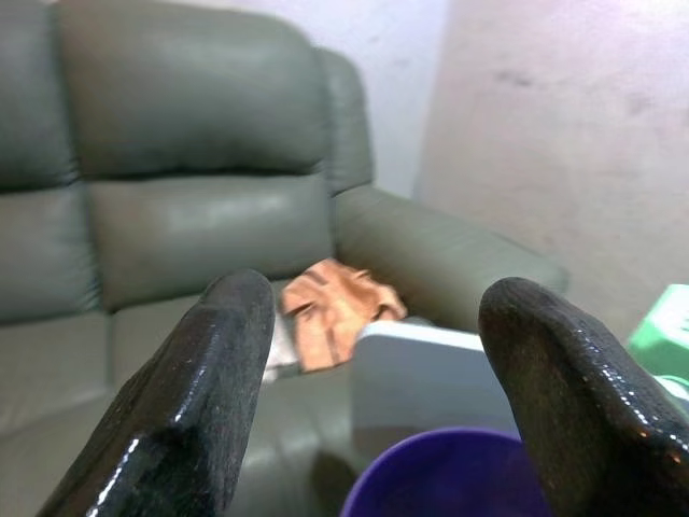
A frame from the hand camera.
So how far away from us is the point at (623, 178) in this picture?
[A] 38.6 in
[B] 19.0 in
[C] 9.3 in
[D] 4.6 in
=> A
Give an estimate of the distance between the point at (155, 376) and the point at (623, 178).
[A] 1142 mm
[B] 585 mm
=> A
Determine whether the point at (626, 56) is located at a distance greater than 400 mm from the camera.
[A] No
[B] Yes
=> B
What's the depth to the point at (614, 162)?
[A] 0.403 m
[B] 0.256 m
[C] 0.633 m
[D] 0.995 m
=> D
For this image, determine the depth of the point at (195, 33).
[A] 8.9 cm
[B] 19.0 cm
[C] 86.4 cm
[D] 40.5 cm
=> C
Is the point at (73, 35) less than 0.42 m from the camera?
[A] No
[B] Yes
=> A
